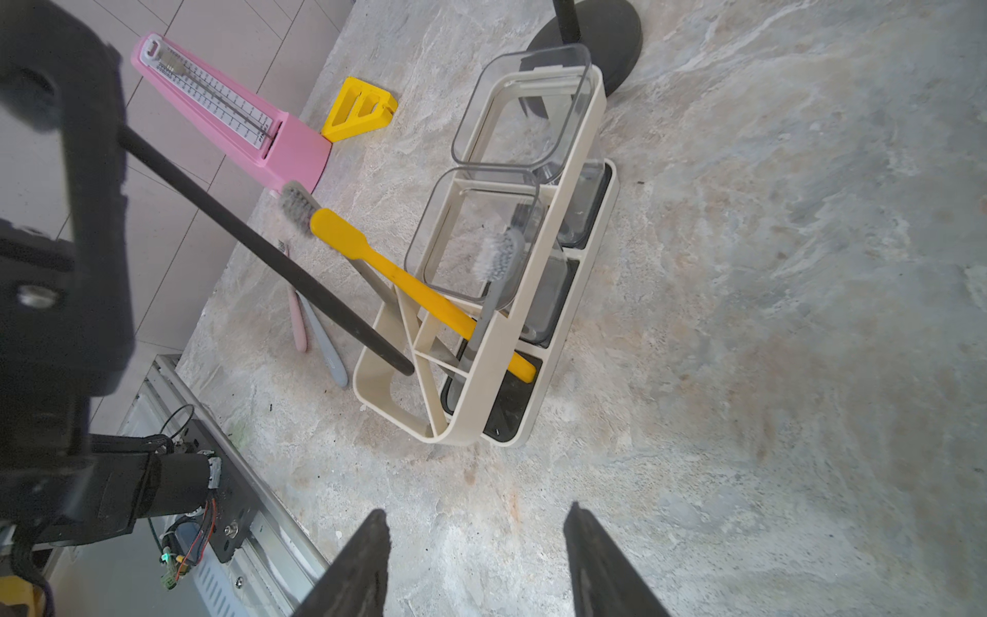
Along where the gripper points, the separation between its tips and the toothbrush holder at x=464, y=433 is 3.1 inches.
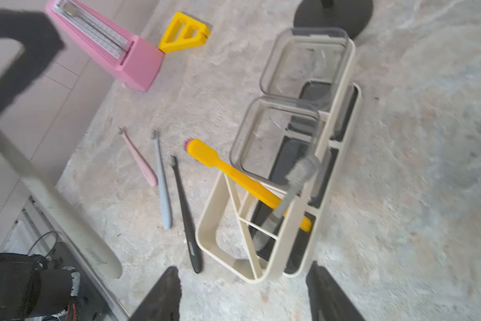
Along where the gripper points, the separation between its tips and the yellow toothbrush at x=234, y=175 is 4.1 inches.
